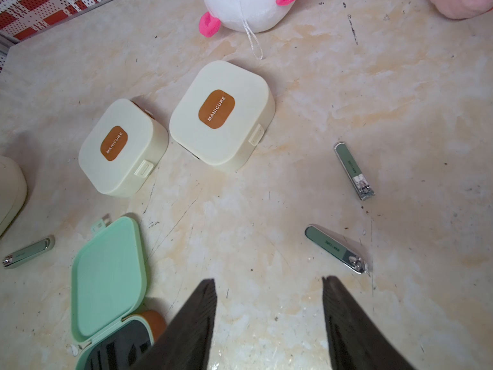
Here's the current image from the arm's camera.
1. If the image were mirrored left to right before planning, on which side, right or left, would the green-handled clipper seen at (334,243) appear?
Left.
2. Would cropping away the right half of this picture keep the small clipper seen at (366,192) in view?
No.
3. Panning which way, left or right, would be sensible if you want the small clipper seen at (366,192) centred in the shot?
Right.
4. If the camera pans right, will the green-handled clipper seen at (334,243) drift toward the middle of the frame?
Yes.
